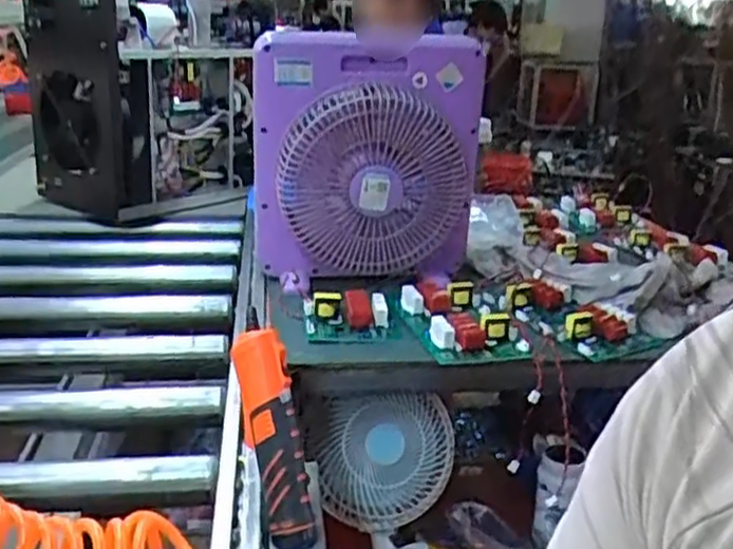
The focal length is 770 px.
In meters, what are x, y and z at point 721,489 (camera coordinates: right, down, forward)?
(0.106, 0.064, 0.231)

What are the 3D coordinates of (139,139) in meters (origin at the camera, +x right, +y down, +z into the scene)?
(-0.440, -0.261, 1.505)

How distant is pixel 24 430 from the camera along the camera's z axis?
0.86 m

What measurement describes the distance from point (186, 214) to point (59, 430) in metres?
0.69

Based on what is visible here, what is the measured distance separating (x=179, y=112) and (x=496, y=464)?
87.0 centimetres

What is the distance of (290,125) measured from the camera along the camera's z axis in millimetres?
1046

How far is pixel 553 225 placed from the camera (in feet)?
4.58

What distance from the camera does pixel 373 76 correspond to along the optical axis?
1.02m

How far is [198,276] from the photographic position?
126.1 centimetres

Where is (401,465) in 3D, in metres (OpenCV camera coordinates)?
(0.046, 0.250, 1.015)

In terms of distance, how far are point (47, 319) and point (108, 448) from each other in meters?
0.29

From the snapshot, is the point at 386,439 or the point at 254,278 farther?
the point at 254,278

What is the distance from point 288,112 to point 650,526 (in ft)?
2.81

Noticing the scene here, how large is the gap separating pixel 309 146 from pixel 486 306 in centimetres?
31.4

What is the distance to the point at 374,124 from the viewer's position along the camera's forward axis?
102.7cm

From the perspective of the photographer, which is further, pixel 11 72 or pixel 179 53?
pixel 11 72

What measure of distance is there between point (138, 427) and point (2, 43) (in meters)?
1.68

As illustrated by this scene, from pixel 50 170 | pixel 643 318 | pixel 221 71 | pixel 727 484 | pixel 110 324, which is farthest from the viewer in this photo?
pixel 221 71

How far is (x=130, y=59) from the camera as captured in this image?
1.35m

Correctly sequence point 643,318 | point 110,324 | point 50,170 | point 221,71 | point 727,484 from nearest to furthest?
point 727,484, point 643,318, point 110,324, point 50,170, point 221,71

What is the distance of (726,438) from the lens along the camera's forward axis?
0.780 feet

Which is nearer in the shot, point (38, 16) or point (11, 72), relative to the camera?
point (38, 16)

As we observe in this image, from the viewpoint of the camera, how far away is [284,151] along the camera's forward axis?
3.284 ft
